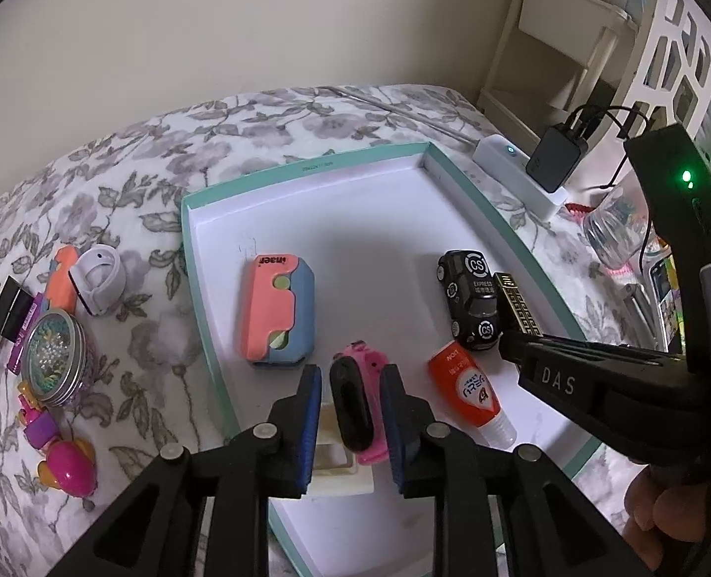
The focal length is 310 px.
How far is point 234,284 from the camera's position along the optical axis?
7.82 inches

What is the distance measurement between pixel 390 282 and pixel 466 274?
0.053 meters

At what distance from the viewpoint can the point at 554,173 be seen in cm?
24.3

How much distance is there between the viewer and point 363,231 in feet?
0.766

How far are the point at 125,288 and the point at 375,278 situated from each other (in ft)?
0.636

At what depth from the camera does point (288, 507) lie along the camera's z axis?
0.133 metres

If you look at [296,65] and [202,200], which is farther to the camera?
[296,65]

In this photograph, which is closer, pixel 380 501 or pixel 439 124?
pixel 380 501

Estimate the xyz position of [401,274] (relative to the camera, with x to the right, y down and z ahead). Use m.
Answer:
(0.033, -0.010, 0.217)

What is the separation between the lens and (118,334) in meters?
0.170

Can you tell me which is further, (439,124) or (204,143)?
(439,124)

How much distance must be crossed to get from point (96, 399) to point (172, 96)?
39.9 cm

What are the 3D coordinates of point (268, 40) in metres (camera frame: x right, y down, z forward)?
(-0.117, -0.345, 0.306)

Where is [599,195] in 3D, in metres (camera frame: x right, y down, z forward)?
(0.369, -0.143, 0.335)

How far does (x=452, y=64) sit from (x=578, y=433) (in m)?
0.562

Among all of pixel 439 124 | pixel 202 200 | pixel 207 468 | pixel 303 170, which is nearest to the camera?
pixel 207 468

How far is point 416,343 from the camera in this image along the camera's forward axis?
7.52 inches

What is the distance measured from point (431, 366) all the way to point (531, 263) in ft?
0.392

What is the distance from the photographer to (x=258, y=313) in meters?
0.168

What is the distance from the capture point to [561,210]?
11.68 inches

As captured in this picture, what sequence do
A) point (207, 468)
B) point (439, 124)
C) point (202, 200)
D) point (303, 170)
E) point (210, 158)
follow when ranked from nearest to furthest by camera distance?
1. point (207, 468)
2. point (202, 200)
3. point (303, 170)
4. point (210, 158)
5. point (439, 124)

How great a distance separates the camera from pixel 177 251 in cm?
21.0
